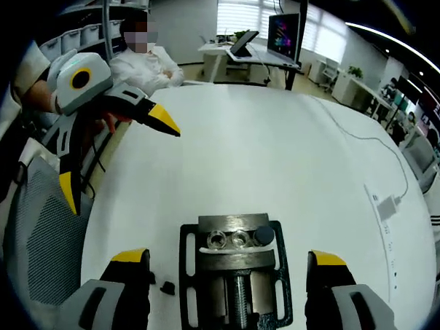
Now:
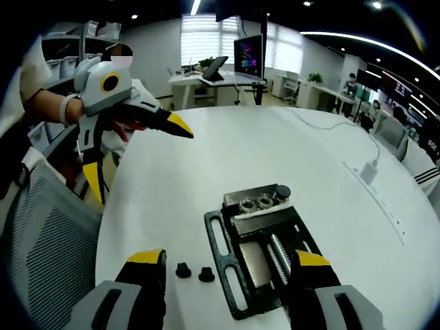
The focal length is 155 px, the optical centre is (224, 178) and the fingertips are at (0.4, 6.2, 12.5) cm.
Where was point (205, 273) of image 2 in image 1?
[168, 287]
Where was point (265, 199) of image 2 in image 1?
[242, 236]
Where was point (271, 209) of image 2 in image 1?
[245, 249]
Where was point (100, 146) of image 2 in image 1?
[81, 144]
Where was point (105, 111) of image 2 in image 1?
[84, 107]
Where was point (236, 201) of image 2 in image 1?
[210, 228]
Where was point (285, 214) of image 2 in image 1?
[261, 258]
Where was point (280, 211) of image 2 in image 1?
[256, 254]
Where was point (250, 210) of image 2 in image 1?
[220, 245]
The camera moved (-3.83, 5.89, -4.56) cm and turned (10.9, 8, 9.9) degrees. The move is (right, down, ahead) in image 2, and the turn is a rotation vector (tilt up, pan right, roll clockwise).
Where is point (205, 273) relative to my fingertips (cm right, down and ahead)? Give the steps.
Same point in image 1: (168, 287)
Lens distortion: too large to triangulate
Depth by eye ~ 14.8 cm
Right of the camera ~ -2.1 cm
Down from the camera ~ 10.6 cm
Offset = (right, down, depth) - fingertips = (-2.1, 10.6, 14.8) - (0.4, 6.2, 12.5) = (-2.5, 4.4, 2.3) cm
Between the fingers? no
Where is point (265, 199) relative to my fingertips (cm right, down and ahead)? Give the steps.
Same point in image 1: (242, 236)
Lens distortion: small
With the camera's turn undone = (242, 236) rotated by (-10.9, -8, -9.9) degrees = (234, 269)
Disparity in y = 269 - 199 = 70 px
Pixels from centre = 269 - 178 = 91 px
Depth = (focal length * move down - pixels from centre * move ahead) / disparity = (155 * 5.89 - 91 * (-4.56)) / 70 = (912.95 - (-414.96)) / 70 = 1327.91 / 70 = 19.0 cm
Right of the camera ~ 5.2 cm
Down from the camera ~ 2.7 cm
Offset = (right, down, depth) - fingertips = (5.2, 2.7, 19.0) - (0.4, 6.2, 12.5) = (4.8, -3.5, 6.5) cm
Between the fingers? no
